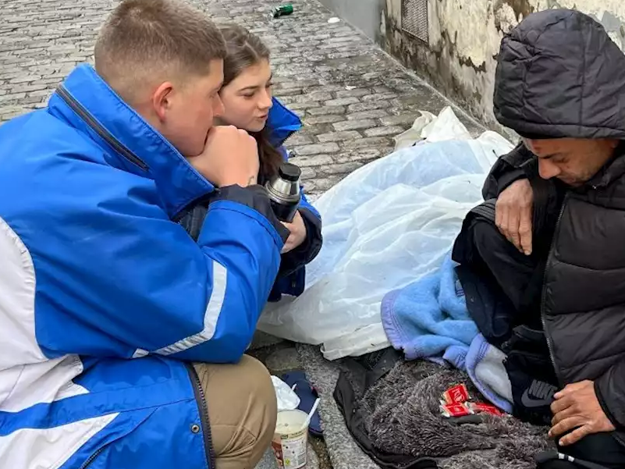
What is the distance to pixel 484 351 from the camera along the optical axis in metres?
2.90

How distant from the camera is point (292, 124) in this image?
3.13 metres

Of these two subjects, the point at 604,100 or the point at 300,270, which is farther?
the point at 300,270

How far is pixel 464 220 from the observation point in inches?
122

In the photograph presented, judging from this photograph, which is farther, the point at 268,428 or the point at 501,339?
the point at 501,339

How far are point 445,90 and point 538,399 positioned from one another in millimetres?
3836

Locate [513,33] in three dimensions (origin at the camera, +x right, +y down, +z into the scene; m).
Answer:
(0.52, -0.52, 2.17)

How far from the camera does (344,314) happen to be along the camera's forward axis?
331cm

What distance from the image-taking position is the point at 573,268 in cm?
249

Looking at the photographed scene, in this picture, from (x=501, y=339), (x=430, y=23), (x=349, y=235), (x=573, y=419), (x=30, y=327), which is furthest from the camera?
(x=430, y=23)

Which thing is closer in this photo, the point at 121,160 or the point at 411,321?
the point at 121,160

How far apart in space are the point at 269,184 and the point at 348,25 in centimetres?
632

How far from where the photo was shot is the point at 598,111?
82.3 inches

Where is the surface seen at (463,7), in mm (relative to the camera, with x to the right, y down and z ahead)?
(1003, -1501, 5566)

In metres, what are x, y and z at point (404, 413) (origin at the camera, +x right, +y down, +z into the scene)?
(0.31, 0.60, 2.80)

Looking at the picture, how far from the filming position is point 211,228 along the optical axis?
2.21m

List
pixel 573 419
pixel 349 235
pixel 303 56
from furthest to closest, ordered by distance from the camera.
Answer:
pixel 303 56 > pixel 349 235 > pixel 573 419

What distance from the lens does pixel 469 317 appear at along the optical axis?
3089 millimetres

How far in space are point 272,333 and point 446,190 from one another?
1042 millimetres

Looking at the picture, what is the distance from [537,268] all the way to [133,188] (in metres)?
1.41

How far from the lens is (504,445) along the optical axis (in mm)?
2609

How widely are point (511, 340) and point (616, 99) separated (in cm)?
98

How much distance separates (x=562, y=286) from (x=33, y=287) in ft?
4.97
